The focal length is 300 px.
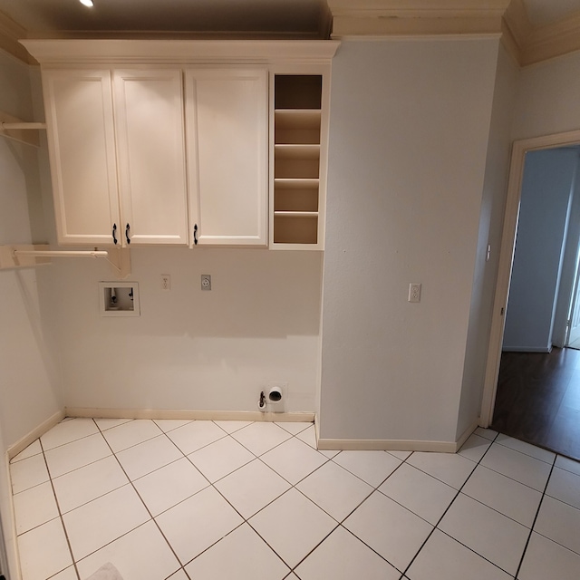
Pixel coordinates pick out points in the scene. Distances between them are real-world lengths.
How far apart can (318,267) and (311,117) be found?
986 mm

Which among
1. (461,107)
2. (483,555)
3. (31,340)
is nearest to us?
(483,555)

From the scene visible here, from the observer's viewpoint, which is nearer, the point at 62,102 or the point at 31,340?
the point at 62,102

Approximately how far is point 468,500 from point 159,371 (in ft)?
7.24

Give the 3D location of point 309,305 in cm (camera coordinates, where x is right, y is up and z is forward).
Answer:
(15, -12, 227)

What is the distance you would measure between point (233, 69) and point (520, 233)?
13.5ft

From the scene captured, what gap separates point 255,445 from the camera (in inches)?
83.7

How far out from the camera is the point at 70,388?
2.38m

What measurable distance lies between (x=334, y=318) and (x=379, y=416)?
766mm

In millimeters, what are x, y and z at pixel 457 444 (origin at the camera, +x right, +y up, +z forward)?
(1165, -1077, 2096)

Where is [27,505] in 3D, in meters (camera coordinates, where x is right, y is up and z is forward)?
(-1.42, -1.17, 1.63)

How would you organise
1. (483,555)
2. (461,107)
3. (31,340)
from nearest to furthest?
(483,555) < (461,107) < (31,340)

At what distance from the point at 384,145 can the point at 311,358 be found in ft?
5.10

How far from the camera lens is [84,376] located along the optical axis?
2.37 m

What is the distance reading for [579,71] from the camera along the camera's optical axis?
1.86m

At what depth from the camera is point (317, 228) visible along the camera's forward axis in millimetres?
2020

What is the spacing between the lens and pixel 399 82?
1742 mm

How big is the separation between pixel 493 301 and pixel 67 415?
3443 millimetres

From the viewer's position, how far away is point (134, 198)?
1.86 meters

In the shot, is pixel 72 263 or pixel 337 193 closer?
pixel 337 193

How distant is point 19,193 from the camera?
6.52ft

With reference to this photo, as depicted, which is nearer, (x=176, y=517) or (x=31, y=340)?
(x=176, y=517)

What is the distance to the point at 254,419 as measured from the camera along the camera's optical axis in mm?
2410
